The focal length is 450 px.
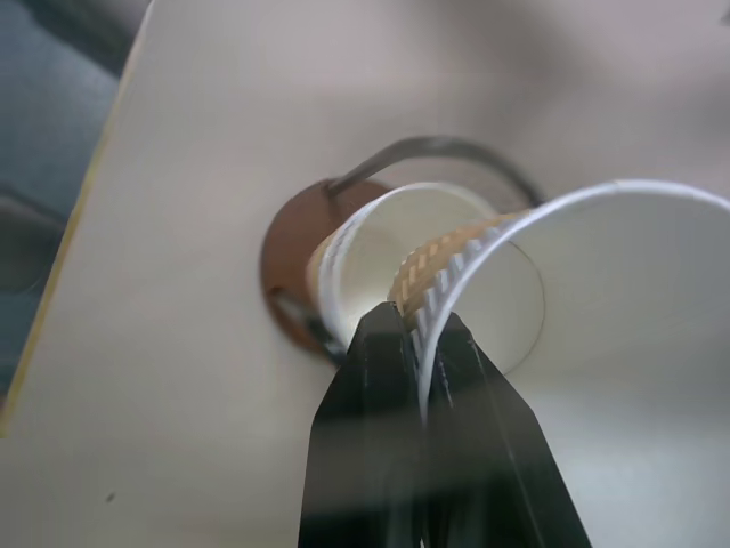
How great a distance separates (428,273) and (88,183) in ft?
0.720

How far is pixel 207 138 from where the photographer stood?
0.248 meters

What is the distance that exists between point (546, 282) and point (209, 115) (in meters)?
0.203

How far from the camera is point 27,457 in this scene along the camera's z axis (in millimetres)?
228

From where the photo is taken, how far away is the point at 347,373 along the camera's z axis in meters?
0.068

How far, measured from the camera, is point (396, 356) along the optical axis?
0.068 m

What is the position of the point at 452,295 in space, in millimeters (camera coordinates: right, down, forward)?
(15, 3, 71)

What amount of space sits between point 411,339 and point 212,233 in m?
0.200

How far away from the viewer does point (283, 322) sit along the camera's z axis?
25.7 centimetres

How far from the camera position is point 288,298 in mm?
254

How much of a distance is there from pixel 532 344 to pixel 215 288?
17.6 cm

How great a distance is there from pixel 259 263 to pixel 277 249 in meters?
0.013

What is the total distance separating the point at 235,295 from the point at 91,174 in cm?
9.8

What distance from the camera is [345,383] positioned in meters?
0.067

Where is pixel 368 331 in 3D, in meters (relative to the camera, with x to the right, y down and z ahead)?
(0.002, 0.009, 0.073)

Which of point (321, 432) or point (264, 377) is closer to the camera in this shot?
point (321, 432)

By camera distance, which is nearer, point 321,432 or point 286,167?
point 321,432

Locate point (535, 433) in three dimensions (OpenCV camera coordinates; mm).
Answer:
(25, 22, 62)

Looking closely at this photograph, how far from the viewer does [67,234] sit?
232 millimetres

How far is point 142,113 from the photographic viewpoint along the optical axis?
240 millimetres
